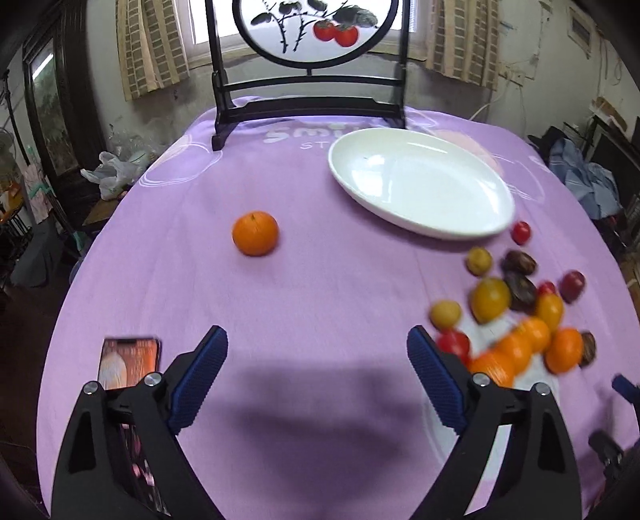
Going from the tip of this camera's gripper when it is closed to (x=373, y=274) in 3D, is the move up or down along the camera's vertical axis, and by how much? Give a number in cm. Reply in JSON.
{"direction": "up", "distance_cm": 2.5}

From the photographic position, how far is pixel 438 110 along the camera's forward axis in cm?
87.7

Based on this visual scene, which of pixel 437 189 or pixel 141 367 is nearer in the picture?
pixel 141 367

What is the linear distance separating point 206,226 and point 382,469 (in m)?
0.28

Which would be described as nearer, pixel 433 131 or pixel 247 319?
pixel 247 319

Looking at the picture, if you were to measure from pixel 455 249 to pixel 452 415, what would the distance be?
20.7 cm

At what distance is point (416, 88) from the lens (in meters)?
0.81

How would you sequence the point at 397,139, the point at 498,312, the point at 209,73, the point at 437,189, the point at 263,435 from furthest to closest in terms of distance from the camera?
1. the point at 209,73
2. the point at 397,139
3. the point at 437,189
4. the point at 498,312
5. the point at 263,435

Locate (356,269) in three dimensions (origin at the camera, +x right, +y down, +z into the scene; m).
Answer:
(0.036, 0.005, 0.219)

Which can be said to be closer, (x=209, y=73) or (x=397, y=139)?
(x=397, y=139)

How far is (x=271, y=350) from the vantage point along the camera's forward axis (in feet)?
0.57

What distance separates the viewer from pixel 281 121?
1.411 feet

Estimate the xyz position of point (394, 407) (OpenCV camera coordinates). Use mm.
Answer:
(55, 101, 145)

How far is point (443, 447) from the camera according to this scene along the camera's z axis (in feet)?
0.40

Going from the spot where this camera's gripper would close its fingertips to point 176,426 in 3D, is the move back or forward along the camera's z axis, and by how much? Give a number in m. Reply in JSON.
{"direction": "back", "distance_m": 0.075}

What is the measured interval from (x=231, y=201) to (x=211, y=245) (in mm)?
71

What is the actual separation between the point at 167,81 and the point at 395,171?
1029 mm

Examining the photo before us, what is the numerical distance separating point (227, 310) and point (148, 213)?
0.20 m

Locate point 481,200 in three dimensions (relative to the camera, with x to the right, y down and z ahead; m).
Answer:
(0.226, -0.086, 0.274)

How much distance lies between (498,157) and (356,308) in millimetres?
446

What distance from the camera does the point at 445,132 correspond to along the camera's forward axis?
0.41 metres

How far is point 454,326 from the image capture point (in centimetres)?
16.7

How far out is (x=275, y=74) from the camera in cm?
80.2

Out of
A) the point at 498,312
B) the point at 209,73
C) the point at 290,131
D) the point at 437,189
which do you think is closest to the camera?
the point at 498,312

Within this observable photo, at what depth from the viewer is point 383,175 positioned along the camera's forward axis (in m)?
0.30

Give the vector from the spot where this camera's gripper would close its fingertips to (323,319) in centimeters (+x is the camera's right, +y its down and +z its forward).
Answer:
(0.6, 0.9, 6.0)

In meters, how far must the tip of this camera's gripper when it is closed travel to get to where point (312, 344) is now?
0.05
